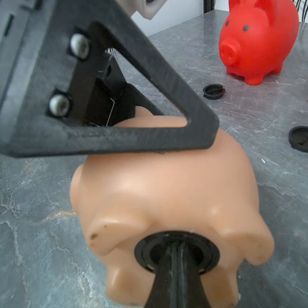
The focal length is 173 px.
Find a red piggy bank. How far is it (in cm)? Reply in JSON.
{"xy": [257, 40], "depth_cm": 23.3}
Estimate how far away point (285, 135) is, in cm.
21.5
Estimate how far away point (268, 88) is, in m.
0.28
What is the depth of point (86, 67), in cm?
6.7
